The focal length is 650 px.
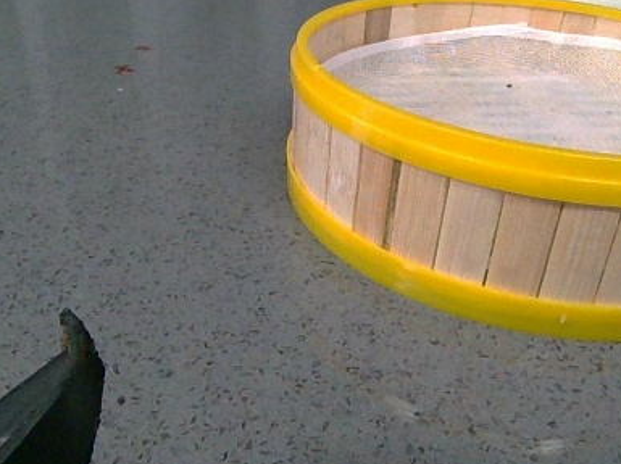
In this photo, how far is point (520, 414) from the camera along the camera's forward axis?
188 millimetres

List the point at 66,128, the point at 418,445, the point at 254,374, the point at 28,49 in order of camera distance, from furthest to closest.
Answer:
1. the point at 28,49
2. the point at 66,128
3. the point at 254,374
4. the point at 418,445

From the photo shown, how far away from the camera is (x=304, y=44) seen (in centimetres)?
26.5

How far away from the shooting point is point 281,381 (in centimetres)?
19.4

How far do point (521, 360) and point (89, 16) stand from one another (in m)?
0.480

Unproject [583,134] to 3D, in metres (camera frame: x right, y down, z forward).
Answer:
(0.126, -0.045, 0.296)

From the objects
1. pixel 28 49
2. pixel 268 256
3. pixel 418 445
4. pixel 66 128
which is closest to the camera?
pixel 418 445

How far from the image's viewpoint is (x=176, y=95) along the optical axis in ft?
1.285

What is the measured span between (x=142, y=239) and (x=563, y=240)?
156mm

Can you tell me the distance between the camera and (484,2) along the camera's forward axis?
365 millimetres

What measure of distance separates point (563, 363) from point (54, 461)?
170mm

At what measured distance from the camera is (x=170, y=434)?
176 millimetres

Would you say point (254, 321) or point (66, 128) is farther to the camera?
point (66, 128)

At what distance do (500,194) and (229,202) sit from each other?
128 mm

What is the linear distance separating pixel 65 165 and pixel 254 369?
0.166m

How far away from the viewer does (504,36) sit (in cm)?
37.2

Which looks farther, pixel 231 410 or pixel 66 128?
pixel 66 128

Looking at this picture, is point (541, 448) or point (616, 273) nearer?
point (541, 448)

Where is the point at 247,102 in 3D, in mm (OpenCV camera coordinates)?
(-38, -78, 386)

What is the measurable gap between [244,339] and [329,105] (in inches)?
3.39

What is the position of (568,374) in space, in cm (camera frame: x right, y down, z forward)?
(8.2, 4.5, 20.4)

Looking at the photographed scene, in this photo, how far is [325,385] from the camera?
0.636ft

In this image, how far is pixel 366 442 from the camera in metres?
0.176
